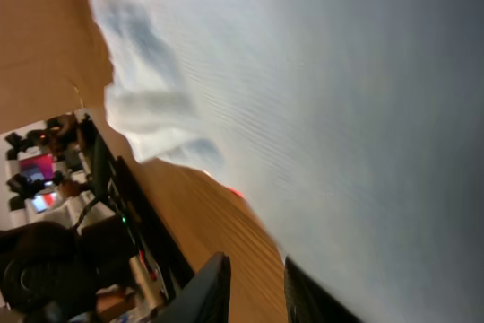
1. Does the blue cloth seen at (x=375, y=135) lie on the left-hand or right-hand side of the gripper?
Right, no doubt.
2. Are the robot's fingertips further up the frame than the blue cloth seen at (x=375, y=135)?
No.
